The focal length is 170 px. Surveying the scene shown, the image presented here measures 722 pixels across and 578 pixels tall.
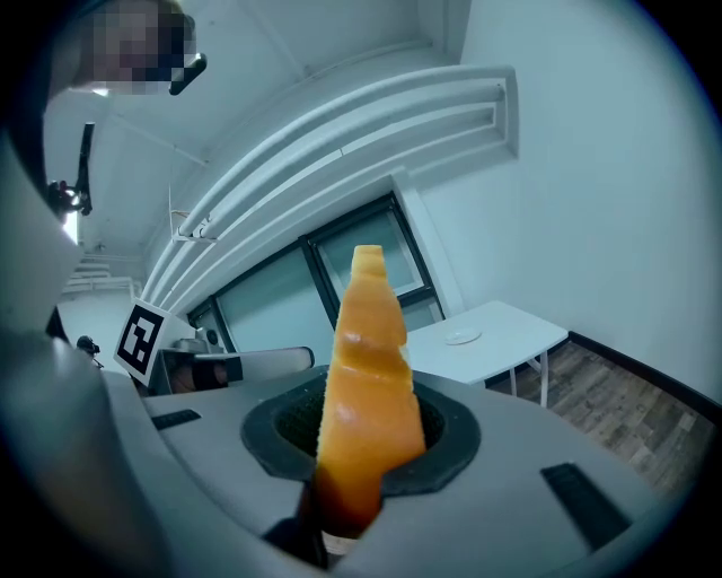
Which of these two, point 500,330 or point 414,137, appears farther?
point 414,137

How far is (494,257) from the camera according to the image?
96.0cm

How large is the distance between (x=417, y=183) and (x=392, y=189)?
0.278 m

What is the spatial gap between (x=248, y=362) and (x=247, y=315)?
2.198 meters

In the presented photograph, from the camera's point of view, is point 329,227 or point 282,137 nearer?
point 282,137

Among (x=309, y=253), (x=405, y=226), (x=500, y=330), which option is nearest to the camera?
(x=500, y=330)

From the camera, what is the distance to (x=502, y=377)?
3.363ft

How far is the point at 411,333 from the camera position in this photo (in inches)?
39.90

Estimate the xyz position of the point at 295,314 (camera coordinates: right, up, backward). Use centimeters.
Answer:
(-69.8, -28.6, -168.0)

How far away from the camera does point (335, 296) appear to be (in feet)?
4.987

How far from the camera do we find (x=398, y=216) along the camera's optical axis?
130.8 cm

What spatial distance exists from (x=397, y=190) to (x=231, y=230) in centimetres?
137.3

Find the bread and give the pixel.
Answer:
(367, 373)

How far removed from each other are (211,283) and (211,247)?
50.8 cm

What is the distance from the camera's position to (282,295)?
1686mm

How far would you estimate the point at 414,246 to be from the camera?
1.310 metres

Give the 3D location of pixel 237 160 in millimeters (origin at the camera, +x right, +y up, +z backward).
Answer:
(-1174, 1183, -1166)

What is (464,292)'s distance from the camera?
1.028 meters
